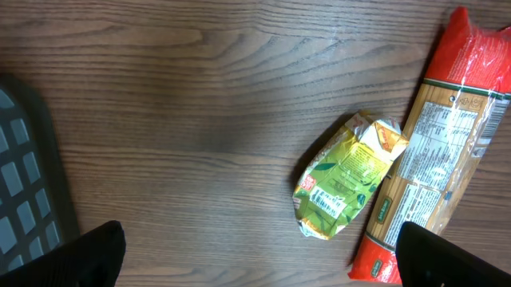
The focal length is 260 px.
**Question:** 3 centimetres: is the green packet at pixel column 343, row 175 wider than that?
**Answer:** Yes.

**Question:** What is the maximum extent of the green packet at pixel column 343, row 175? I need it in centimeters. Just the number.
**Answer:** 14

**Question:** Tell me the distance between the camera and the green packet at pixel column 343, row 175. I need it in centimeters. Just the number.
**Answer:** 25

